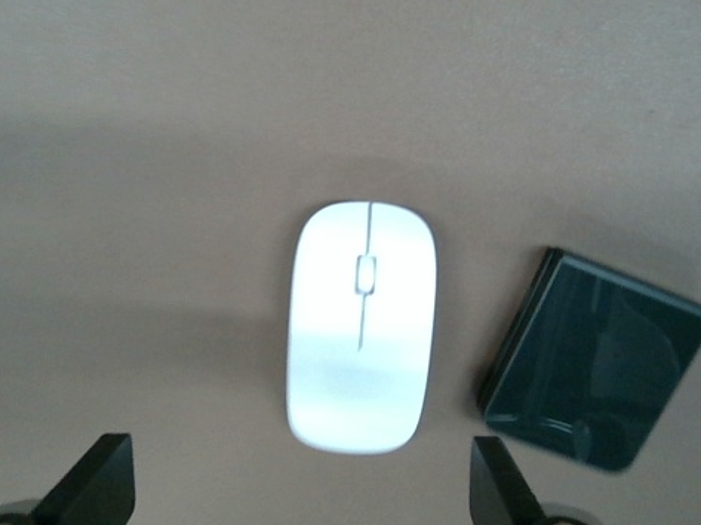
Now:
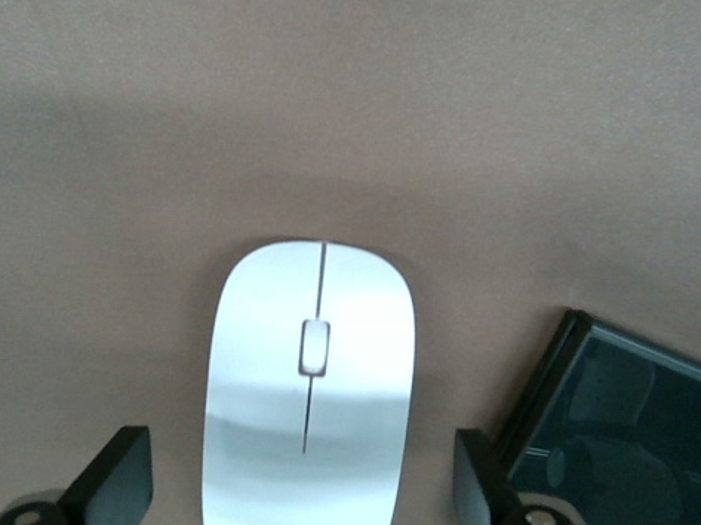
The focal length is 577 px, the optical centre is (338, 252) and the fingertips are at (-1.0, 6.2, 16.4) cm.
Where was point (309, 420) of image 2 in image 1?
[363, 325]
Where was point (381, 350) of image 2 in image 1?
[412, 276]
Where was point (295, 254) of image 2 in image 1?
[350, 211]
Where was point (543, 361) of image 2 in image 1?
[531, 286]
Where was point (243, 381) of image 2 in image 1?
[317, 303]
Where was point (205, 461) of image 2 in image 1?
[289, 368]
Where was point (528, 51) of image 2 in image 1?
[510, 61]
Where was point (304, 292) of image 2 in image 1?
[357, 237]
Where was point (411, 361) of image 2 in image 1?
[434, 286]
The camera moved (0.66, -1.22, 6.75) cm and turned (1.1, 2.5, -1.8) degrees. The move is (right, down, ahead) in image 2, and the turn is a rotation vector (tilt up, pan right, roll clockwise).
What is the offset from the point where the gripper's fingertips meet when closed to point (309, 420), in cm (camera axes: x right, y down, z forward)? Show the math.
In image 1: (363, 325)
Lens distortion: small
Corrected for the turn = (363, 325) rotated by (-1.1, -2.5, 1.8) degrees = (335, 337)
Disparity in y = 337 - 420 = -83 px
Pixels from centre = 337 - 252 = 85 px
Depth = (focal length * move down - pixels from centre * move ahead) / disparity = (577 * (-1.22) - 85 * 6.75) / (-83) = (-703.94 - 573.75) / (-83) = -1277.69 / (-83) = 15.4 cm
Right of the camera = (x - centre x) * depth / focal length = (309 - 338) * 15.4 / 577 = -0.8 cm
Down from the camera = (y - centre y) * depth / focal length = (420 - 252) * 15.4 / 577 = 4.5 cm
Offset = (right, down, depth) - fingertips = (-0.8, 4.5, 15.4) - (-1.0, 6.2, 16.4) = (0.2, -1.7, -1.0) cm
Between the fingers? maybe
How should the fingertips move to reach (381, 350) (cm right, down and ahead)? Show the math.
In image 1: (412, 276)
Lens distortion: small
Corrected for the turn = (412, 276) rotated by (-1.1, -2.5, 1.8) degrees = (386, 289)
Disparity in y = 289 - 350 = -61 px
Pixels from centre = 289 - 252 = 37 px
Depth = (focal length * move down - pixels from centre * move ahead) / disparity = (577 * (-1.22) - 37 * 6.75) / (-61) = (-703.94 - 249.75) / (-61) = -953.69 / (-61) = 15.6 cm
Right of the camera = (x - centre x) * depth / focal length = (381 - 338) * 15.6 / 577 = 1.2 cm
Down from the camera = (y - centre y) * depth / focal length = (350 - 252) * 15.6 / 577 = 2.6 cm
Offset = (right, down, depth) - fingertips = (1.2, 2.6, 15.6) - (-1.0, 6.2, 16.4) = (2.2, -3.6, -0.8) cm
Between the fingers? no
